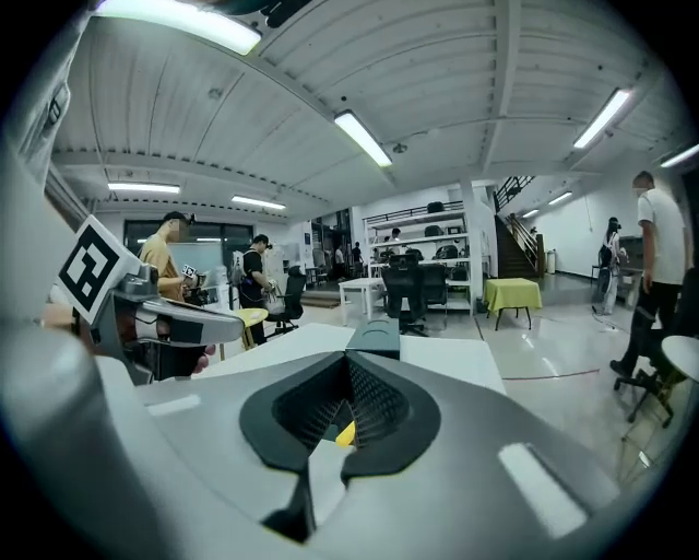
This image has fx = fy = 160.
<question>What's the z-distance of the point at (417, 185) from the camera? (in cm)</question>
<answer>Maybe 311.4 centimetres.</answer>
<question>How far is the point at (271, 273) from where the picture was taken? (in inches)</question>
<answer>It's about 173.2 inches away.</answer>
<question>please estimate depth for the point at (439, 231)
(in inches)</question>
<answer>Looks like 107.7 inches.</answer>
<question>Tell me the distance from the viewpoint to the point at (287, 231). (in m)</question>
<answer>5.265 metres or so.</answer>
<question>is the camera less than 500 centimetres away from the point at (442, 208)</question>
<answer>yes</answer>
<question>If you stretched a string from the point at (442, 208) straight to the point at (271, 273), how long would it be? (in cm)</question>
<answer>roughly 441.5 centimetres</answer>
